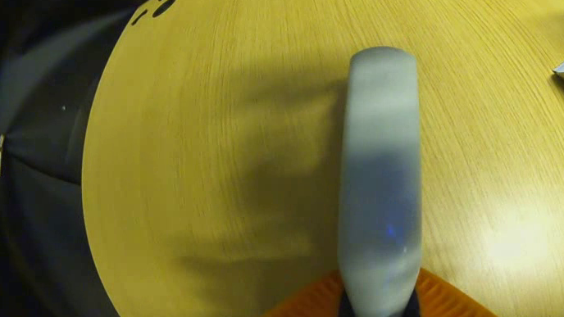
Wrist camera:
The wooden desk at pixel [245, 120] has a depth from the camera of 203 mm.
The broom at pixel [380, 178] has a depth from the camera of 101 mm.
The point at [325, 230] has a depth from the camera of 161 mm.
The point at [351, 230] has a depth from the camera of 103 mm.
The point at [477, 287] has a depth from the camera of 113 mm.
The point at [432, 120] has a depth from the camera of 146 mm.
